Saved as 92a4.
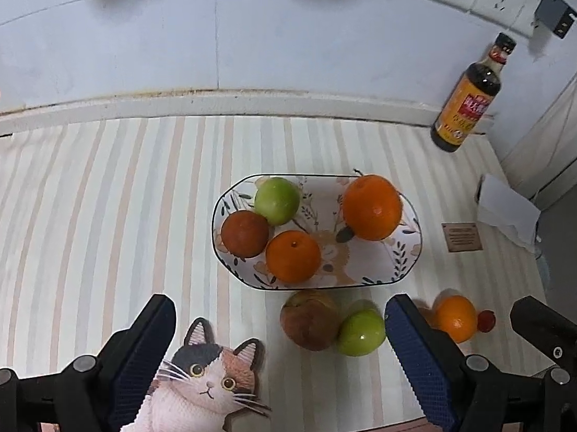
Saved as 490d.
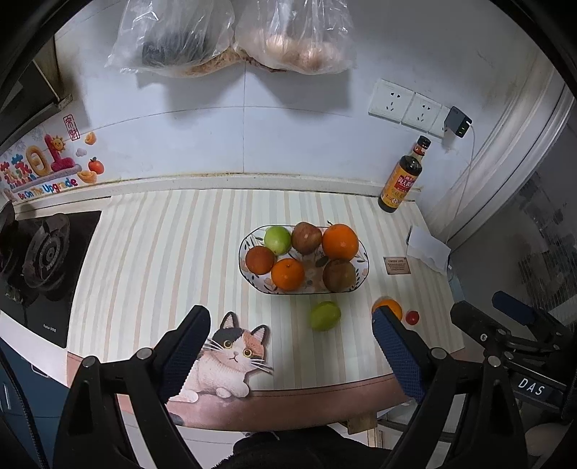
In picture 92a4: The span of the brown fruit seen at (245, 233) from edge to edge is 5.4 cm.
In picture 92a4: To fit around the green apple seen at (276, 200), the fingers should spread 5.4 cm.
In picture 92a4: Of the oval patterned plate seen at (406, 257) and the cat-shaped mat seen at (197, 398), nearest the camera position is the cat-shaped mat.
